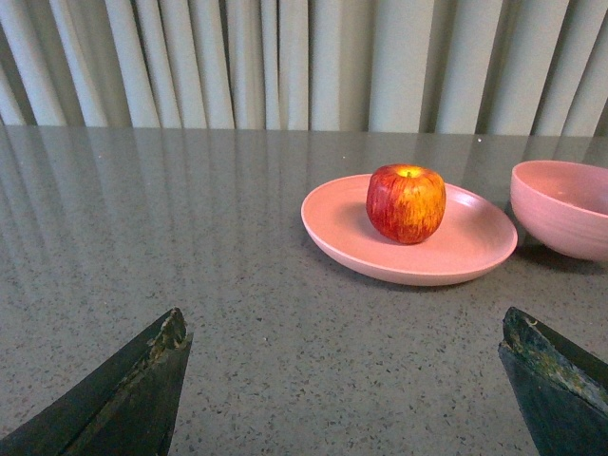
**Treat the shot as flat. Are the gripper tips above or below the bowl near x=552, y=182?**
The gripper tips appear below the bowl near x=552, y=182 in the shot.

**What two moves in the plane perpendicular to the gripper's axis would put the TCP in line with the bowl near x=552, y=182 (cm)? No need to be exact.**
The alignment correction needed for the bowl near x=552, y=182 in gripper coordinates is 25 cm right and 8 cm down.

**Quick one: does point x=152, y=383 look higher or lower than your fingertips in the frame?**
Point x=152, y=383 is lower in the frame.

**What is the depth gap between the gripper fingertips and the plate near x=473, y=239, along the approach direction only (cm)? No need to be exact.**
About 22 cm, forward only.

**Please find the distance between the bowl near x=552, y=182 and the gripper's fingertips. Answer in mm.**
About 385 mm.

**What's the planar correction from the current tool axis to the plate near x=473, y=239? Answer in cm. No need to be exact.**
Move the gripper 15 cm right and 11 cm down.

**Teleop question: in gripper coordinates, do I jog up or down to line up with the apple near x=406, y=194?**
In the end effector's frame, pointing straight at the apple near x=406, y=194 requires the gripper to move down.

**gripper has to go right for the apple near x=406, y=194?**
Yes

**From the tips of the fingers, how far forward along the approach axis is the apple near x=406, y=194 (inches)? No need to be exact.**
8 in along the approach axis.

